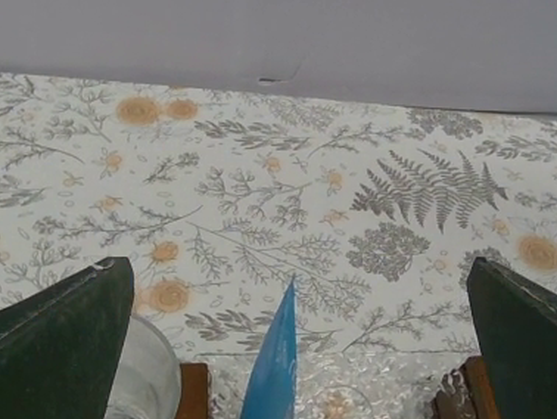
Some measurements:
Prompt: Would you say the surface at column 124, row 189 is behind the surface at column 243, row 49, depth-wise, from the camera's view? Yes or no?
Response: No

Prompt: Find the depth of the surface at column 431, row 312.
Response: It's 0.447 m away.

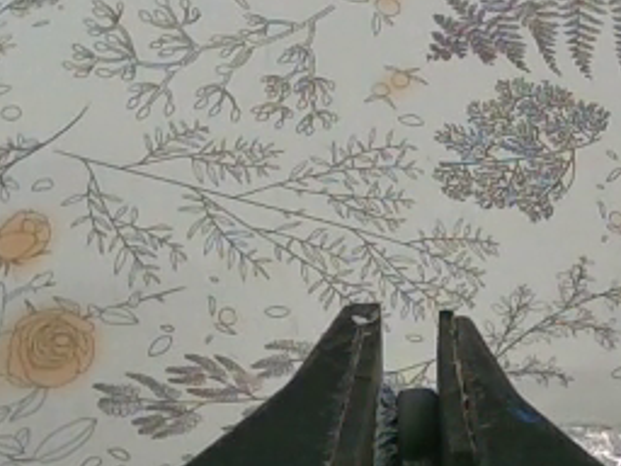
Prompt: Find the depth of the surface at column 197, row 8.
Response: It's 0.368 m away.

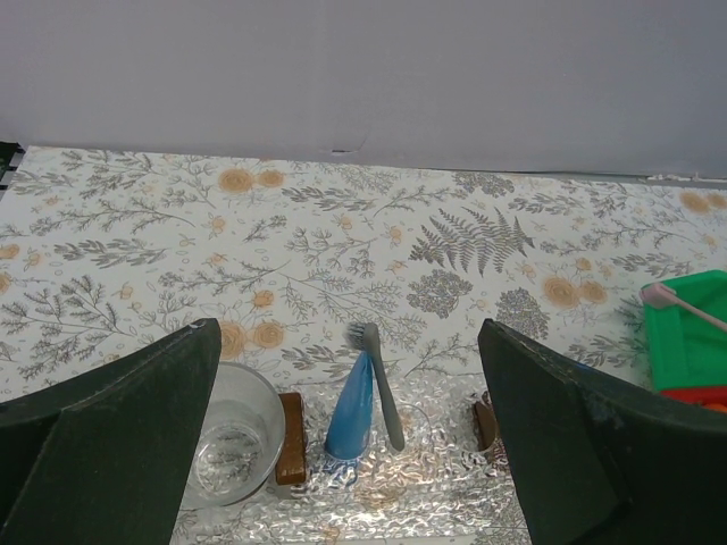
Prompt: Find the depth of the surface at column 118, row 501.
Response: It's 0.087 m away.

